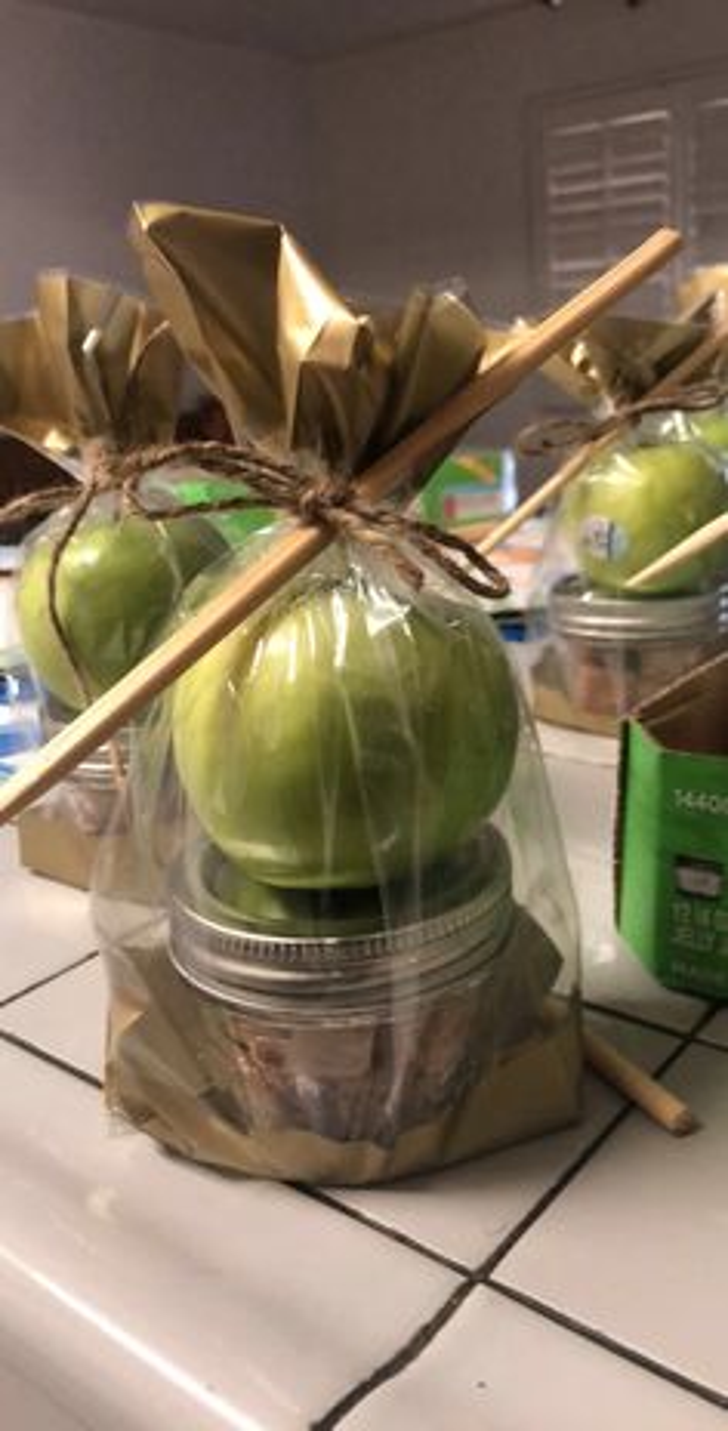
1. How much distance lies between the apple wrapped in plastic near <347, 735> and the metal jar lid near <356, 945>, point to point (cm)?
5.0 cm
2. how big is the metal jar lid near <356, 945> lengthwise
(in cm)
7.9 cm
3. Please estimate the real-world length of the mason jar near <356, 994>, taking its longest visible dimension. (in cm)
8.3 cm
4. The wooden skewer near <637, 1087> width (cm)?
0.8 cm
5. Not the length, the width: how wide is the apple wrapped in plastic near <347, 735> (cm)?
7.8 cm
